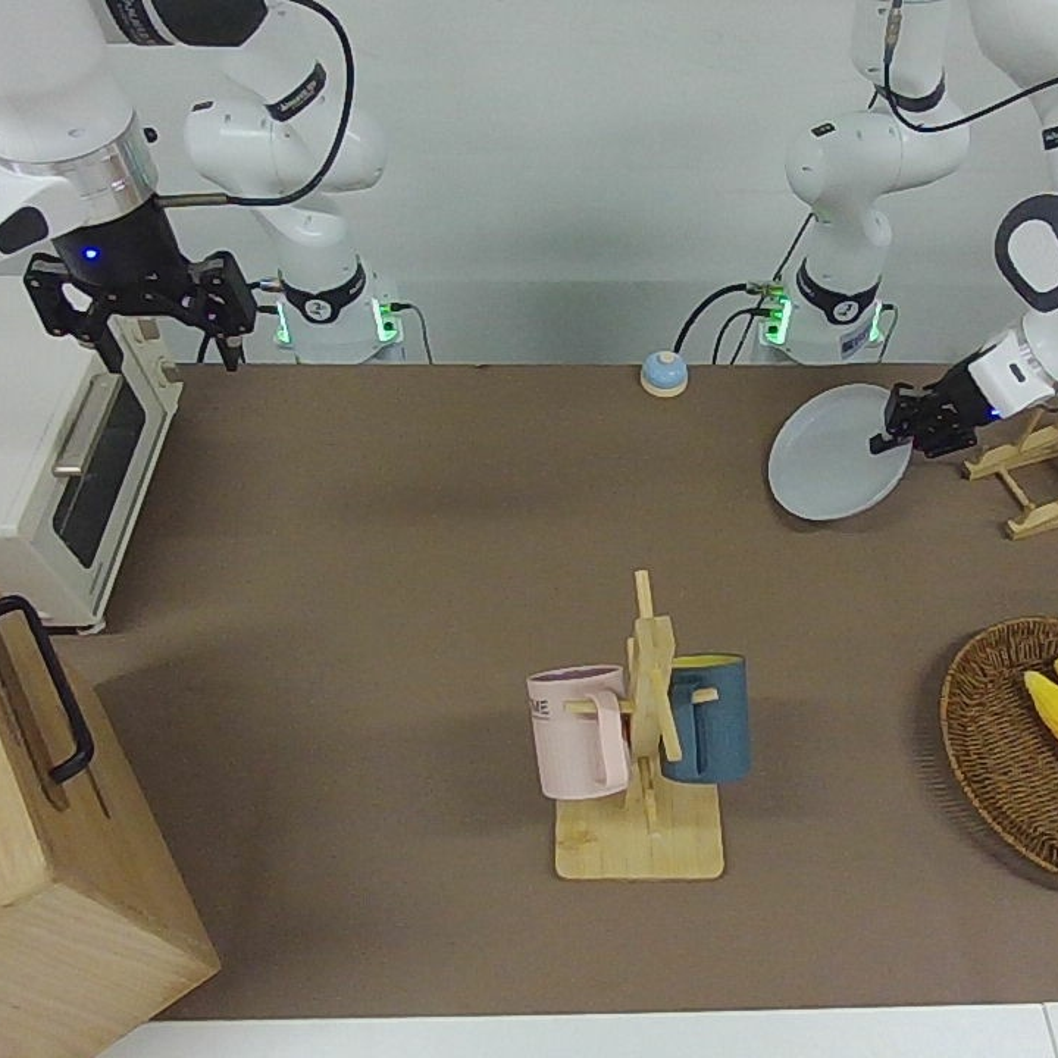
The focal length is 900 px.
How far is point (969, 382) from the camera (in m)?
0.95
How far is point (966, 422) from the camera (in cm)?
97.1
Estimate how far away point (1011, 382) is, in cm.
88.8
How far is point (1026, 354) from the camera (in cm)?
89.3
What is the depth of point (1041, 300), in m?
0.86
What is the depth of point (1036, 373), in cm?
89.4
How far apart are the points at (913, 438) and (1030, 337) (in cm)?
18.9
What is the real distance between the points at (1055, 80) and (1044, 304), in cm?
22.9
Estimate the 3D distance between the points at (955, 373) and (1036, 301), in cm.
11.8
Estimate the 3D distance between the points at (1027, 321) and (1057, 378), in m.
0.06
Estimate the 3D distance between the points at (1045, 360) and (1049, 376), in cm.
1.9
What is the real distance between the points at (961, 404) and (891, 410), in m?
0.08
